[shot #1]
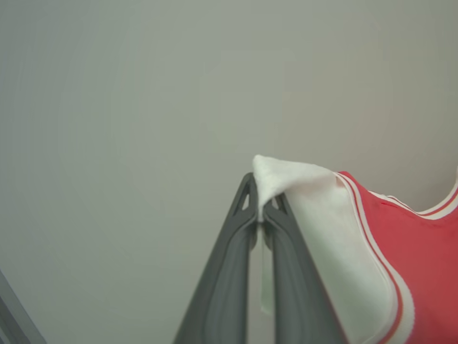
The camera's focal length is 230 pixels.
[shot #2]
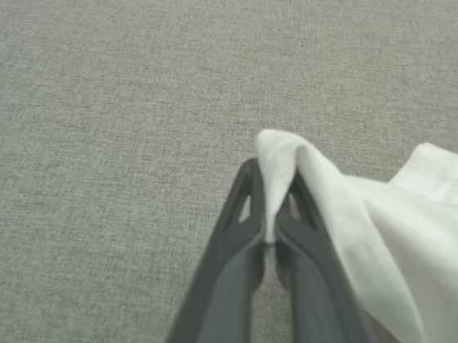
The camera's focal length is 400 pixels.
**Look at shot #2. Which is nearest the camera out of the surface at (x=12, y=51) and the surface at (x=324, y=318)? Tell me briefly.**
the surface at (x=324, y=318)

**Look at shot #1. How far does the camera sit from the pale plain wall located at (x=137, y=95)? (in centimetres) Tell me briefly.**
It's 32.7 cm away.

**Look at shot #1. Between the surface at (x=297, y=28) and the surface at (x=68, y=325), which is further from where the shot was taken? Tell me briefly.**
The surface at (x=68, y=325) is farther.

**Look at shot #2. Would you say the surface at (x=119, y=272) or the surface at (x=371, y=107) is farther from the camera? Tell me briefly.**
It would be the surface at (x=371, y=107).

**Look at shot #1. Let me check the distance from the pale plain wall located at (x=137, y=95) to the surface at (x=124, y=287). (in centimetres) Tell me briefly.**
My estimate is 29.9 cm.

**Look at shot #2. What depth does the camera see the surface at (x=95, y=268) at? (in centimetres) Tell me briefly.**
15.7 cm, roughly.

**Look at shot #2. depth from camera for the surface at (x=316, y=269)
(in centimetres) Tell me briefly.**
The camera is 7.1 cm from the surface at (x=316, y=269).

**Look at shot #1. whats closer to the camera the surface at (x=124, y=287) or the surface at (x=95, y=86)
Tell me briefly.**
Looks like the surface at (x=95, y=86).

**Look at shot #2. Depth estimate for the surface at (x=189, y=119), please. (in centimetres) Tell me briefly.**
Estimated at 19.7 cm.

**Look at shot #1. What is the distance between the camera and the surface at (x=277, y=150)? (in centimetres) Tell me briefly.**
The surface at (x=277, y=150) sits about 30.3 cm away.

